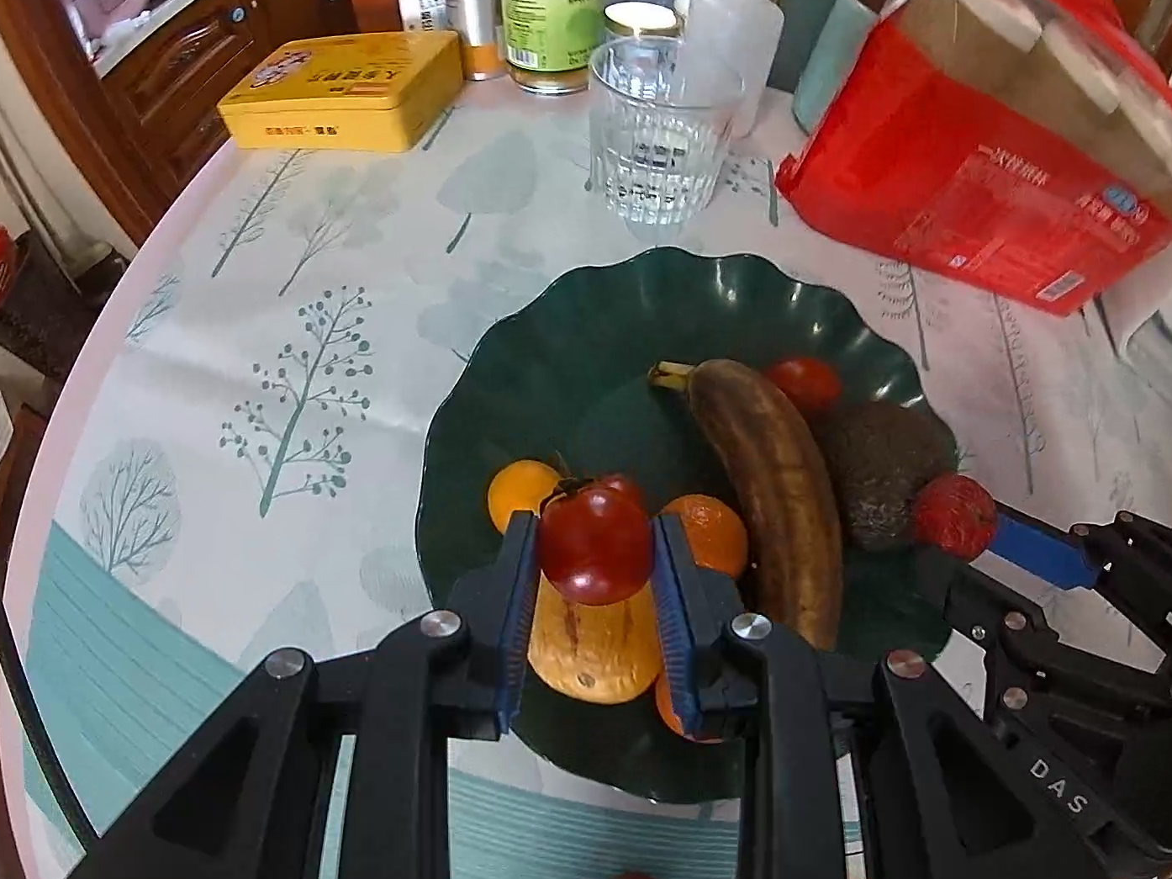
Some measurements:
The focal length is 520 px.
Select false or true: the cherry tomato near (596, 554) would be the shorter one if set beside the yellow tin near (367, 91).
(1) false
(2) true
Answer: 2
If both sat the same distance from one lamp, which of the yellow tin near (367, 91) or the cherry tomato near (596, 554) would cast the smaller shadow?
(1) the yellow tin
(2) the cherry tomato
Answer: 2
